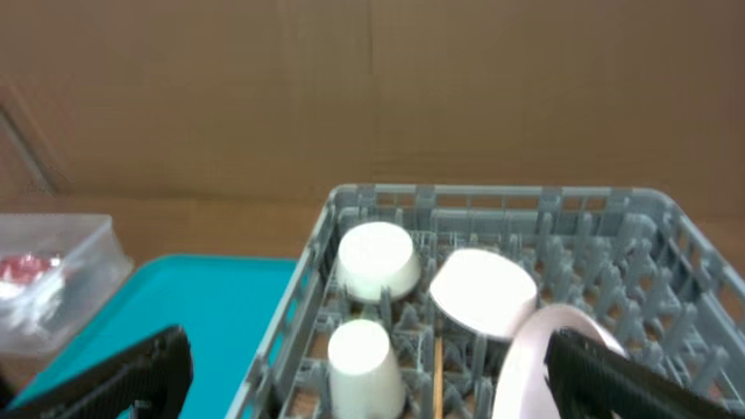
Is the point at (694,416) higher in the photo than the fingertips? No
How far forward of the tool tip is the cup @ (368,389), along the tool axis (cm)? About 16.7 cm
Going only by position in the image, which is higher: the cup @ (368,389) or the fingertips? The fingertips
